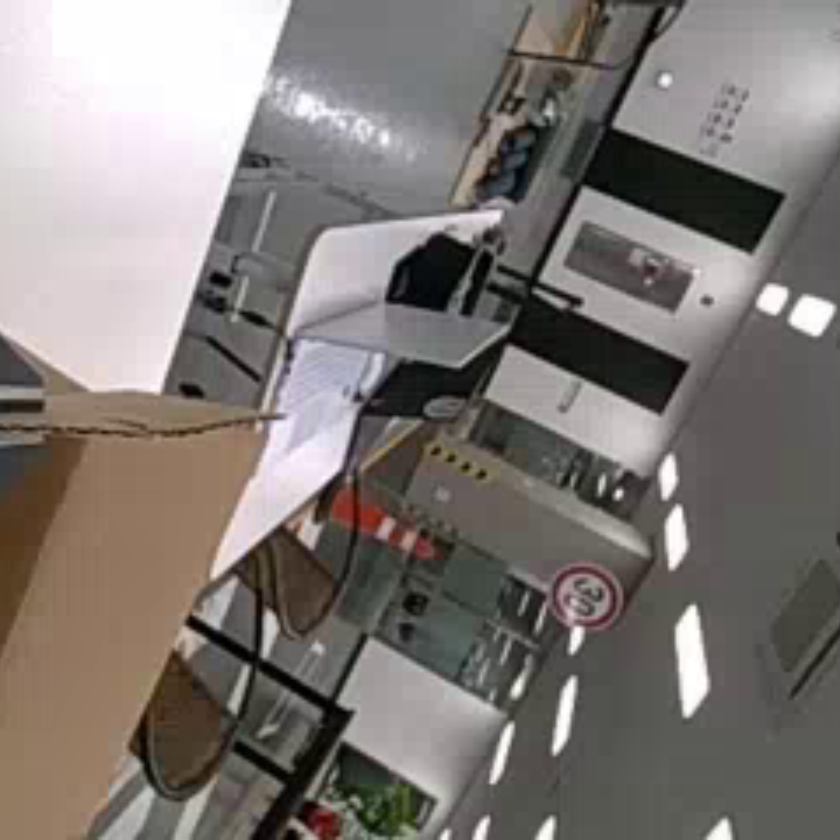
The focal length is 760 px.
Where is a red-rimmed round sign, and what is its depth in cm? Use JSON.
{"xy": [586, 586], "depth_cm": 507.1}
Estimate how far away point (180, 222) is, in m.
0.49
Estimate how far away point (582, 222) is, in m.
9.83
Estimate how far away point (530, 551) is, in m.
8.23
